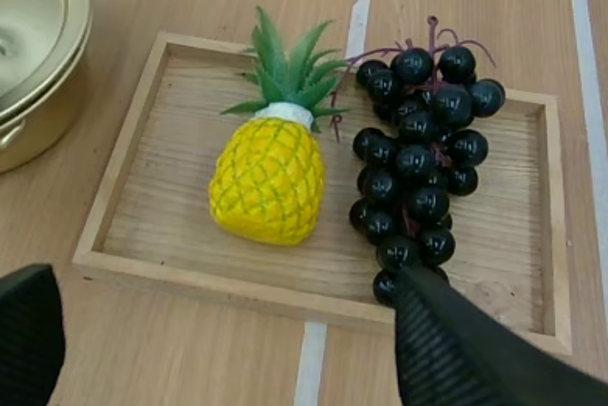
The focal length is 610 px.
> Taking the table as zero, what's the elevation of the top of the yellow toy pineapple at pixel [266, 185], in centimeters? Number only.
6.7
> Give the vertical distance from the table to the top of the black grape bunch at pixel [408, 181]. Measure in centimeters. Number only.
6.8
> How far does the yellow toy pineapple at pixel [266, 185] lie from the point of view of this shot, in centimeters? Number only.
29.9
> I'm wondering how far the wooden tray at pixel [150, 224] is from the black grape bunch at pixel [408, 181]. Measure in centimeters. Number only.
14.9
